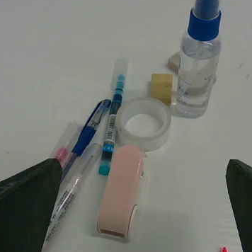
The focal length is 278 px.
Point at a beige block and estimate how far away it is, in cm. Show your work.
Location: (161, 88)
Opposite edges: (149, 88), (172, 90)
Span in the image = √((172 - 149)² + (90 - 88)²) = 23 px
True span ≈ 2.3 cm
Distance from the camera = focal length × true span / span in the image = 278 × 2.3 / 23 = 27.8 cm
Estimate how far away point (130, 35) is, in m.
0.340
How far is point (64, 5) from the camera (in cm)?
38.1
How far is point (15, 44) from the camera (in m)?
0.338
